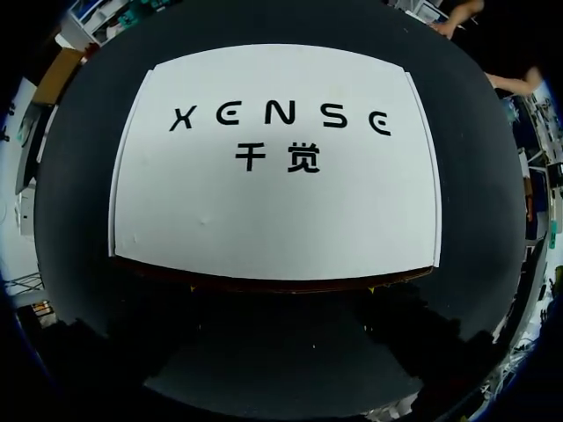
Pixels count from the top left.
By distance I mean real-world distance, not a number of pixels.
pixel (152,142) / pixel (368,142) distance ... 10.4 cm.
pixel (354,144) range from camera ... 7.6 cm.
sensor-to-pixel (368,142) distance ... 7.7 cm.
